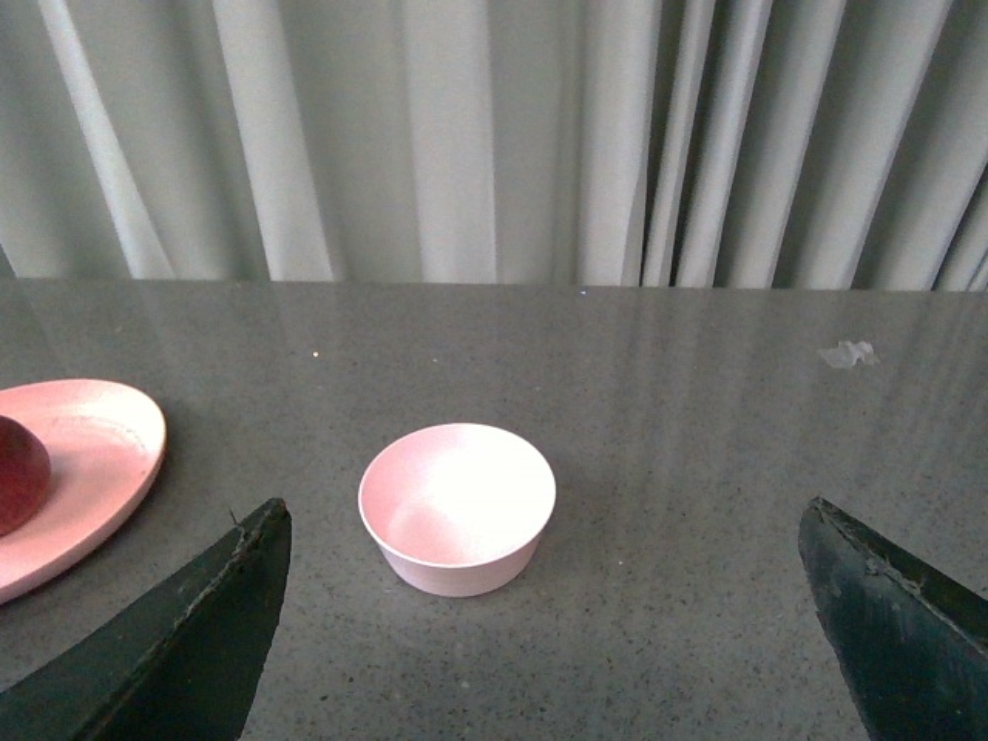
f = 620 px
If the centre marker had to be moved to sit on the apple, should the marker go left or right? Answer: left
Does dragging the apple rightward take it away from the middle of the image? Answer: no
